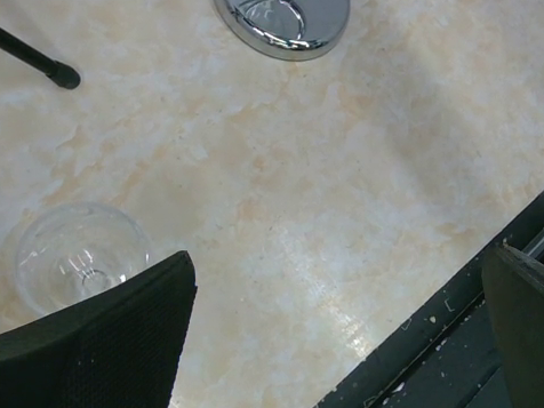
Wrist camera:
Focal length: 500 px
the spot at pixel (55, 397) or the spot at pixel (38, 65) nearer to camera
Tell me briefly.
the spot at pixel (55, 397)
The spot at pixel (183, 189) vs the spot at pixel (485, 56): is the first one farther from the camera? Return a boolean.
false
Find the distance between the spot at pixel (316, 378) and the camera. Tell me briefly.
Around 442 mm.
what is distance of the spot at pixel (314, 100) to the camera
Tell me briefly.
Somewhere near 508 mm.
